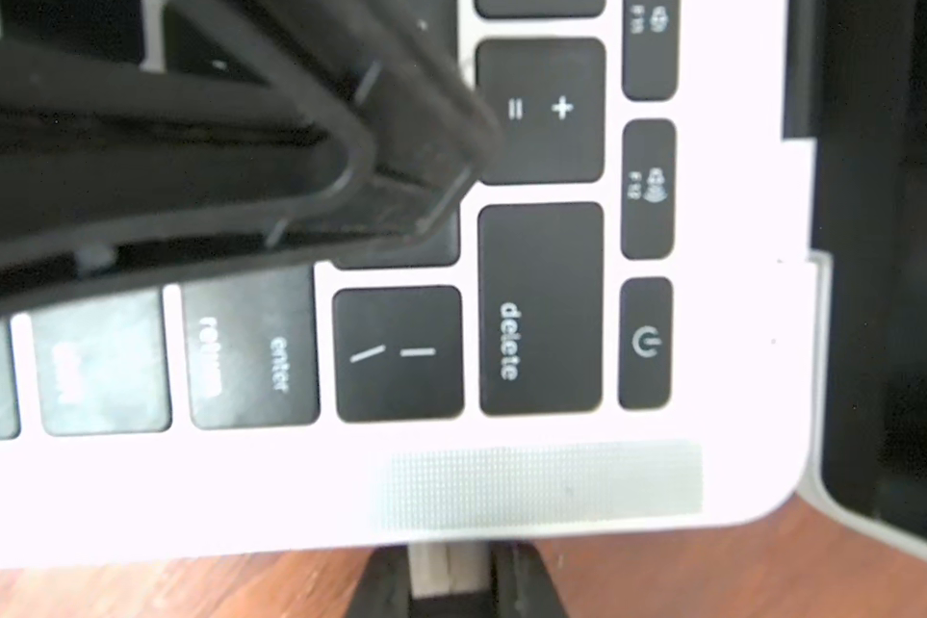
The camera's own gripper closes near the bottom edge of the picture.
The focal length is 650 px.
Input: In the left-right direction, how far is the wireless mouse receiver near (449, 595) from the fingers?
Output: left: 0.4 cm
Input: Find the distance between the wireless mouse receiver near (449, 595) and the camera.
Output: 9.3 cm
